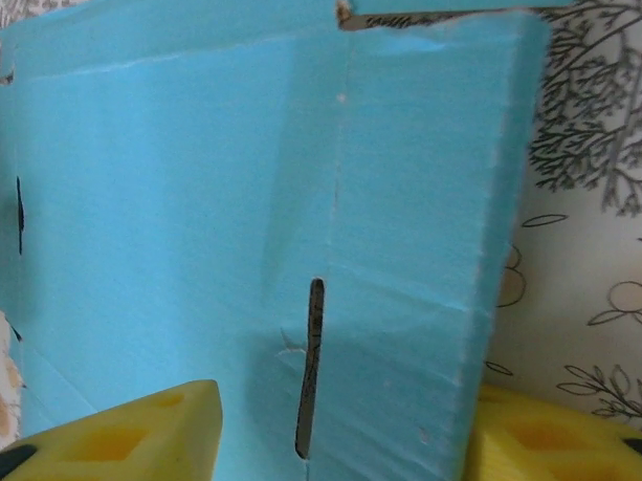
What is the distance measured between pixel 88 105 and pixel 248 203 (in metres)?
0.098

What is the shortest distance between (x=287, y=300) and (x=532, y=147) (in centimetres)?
7.0

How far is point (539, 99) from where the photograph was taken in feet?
0.257

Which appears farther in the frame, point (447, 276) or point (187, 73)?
point (187, 73)

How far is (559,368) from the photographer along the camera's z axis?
0.263 ft

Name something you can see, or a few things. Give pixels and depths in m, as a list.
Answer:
- card (193, 200): 0.136 m

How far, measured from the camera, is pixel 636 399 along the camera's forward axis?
0.074 meters

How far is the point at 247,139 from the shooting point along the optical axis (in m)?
0.119

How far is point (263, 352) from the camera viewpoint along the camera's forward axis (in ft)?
0.398

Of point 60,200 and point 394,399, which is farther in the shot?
point 60,200

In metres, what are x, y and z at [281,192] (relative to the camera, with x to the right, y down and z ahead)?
(-0.011, -0.013, 0.112)

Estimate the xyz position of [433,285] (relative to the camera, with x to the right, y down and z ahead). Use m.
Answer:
(0.021, 0.008, 0.076)

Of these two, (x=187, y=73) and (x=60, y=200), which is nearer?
(x=187, y=73)

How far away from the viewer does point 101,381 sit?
18.3 cm

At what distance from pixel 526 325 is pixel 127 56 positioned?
0.156m

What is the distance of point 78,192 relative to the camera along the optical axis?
179 mm

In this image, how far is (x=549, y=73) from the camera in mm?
77

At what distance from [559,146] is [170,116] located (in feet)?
0.381
